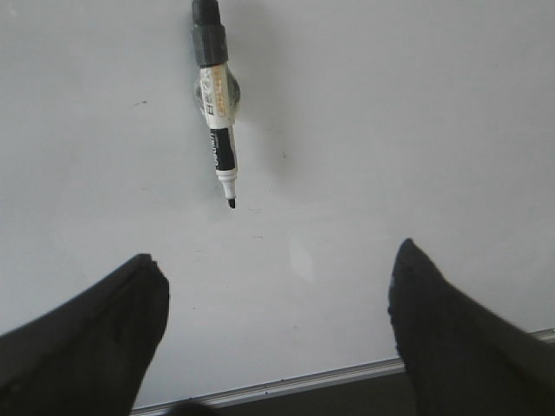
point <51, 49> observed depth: 27 centimeters.
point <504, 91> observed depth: 30 centimeters.
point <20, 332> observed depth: 7 centimeters.
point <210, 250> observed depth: 33 centimeters.
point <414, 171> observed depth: 32 centimeters.
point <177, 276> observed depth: 34 centimeters.
